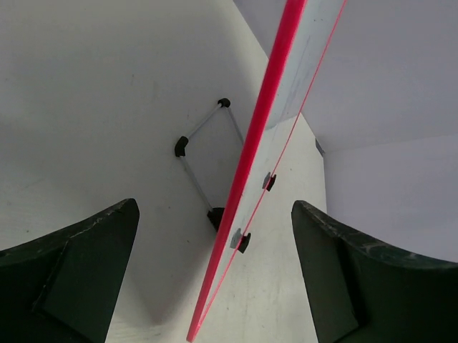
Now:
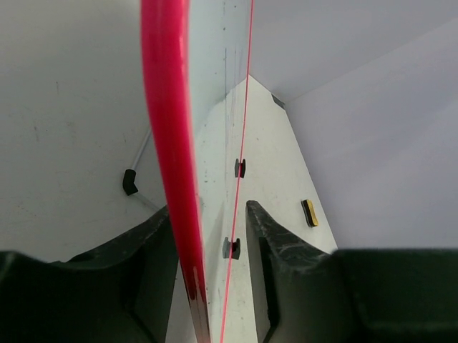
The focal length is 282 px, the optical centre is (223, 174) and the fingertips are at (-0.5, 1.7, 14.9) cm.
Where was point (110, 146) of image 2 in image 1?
[177, 114]
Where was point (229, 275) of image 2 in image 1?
[229, 265]
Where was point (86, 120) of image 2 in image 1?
[167, 87]
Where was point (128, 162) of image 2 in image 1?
[185, 132]
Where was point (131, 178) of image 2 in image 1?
[183, 144]
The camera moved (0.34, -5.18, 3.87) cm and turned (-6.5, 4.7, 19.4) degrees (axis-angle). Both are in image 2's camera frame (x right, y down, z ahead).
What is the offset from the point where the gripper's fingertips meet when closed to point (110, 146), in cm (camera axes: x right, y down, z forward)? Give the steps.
In image 1: (177, 114)
Lens distortion: small
Without the rotation = (177, 114) rotated by (6.5, -4.7, -19.4) degrees = (128, 103)
Disparity in y = 103 - 146 = -43 px
Pixels from centre = 103 - 174 = -71 px
Depth = (focal length * move down - pixels from centre * move ahead) / disparity = (282 * (-5.18) - (-71) * 3.87) / (-43) = (-1460.76 - (-274.77)) / (-43) = -1185.99 / (-43) = 27.6 cm
Right of the camera = (x - centre x) * depth / focal length = (110 - 223) * 27.6 / 282 = -11.1 cm
Down from the camera = (y - centre y) * depth / focal length = (146 - 174) * 27.6 / 282 = -2.7 cm
From the fingertips = (right, down, depth) - fingertips = (-11.1, -2.7, 27.6) - (-0.5, 1.7, 14.9) = (-10.6, -4.4, 12.7) cm
Between the fingers? no
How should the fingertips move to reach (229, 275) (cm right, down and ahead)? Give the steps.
In image 1: (229, 265)
Lens distortion: small
Without the rotation = (229, 265) rotated by (6.5, -4.7, -19.4) degrees = (230, 228)
Disparity in y = 228 - 275 = -47 px
Pixels from centre = 228 - 174 = 54 px
Depth = (focal length * move down - pixels from centre * move ahead) / disparity = (282 * (-5.18) - 54 * 3.87) / (-47) = (-1460.76 - 208.98) / (-47) = -1669.74 / (-47) = 35.5 cm
Right of the camera = (x - centre x) * depth / focal length = (229 - 223) * 35.5 / 282 = 0.8 cm
Down from the camera = (y - centre y) * depth / focal length = (275 - 174) * 35.5 / 282 = 12.7 cm
From the fingertips = (right, down, depth) - fingertips = (0.8, 12.7, 35.5) - (-0.5, 1.7, 14.9) = (1.3, 11.0, 20.6) cm
Between the fingers? no
